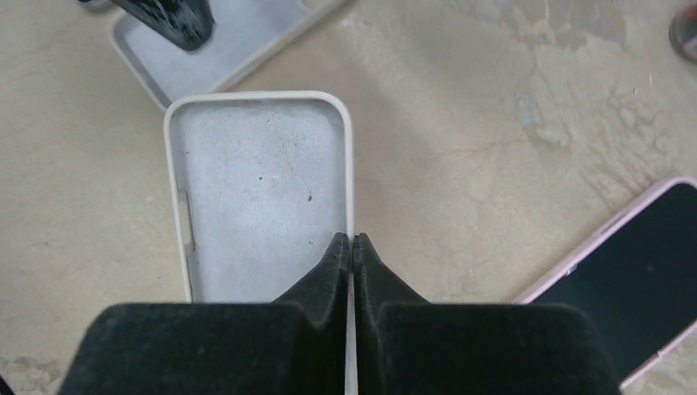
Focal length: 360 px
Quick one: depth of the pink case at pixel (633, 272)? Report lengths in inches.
The pink case at pixel (633, 272) sits about 8 inches away.
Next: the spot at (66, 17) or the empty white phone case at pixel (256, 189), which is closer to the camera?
That would be the empty white phone case at pixel (256, 189).
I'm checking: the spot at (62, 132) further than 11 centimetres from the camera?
Yes.
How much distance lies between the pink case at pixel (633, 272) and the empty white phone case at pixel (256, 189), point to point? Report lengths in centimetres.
The distance is about 22 centimetres.
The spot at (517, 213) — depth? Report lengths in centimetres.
Close to 22 centimetres.
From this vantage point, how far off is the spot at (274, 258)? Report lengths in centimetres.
It's about 16 centimetres away.
